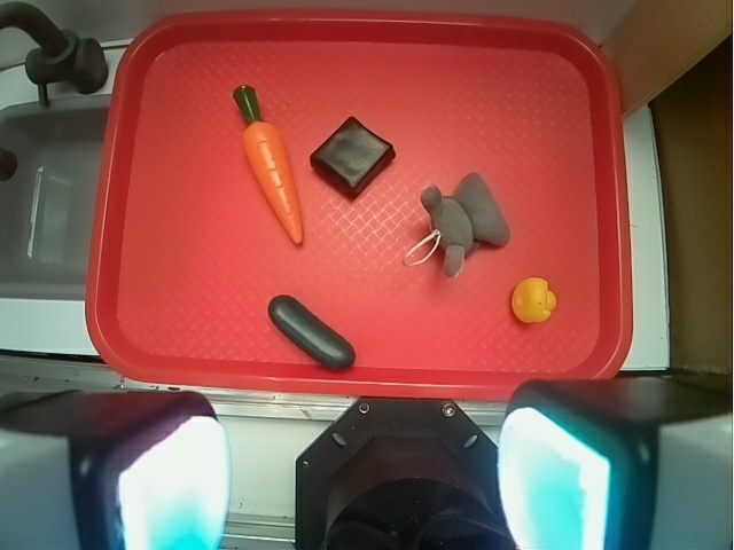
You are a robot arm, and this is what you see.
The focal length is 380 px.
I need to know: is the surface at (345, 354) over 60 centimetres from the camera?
No
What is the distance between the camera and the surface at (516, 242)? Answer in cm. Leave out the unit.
29.6
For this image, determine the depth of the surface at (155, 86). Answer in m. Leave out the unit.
0.324
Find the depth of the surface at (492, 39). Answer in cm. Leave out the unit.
31.1
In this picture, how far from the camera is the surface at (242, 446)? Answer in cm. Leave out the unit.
29.1
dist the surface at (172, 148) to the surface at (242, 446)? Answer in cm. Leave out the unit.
25.4
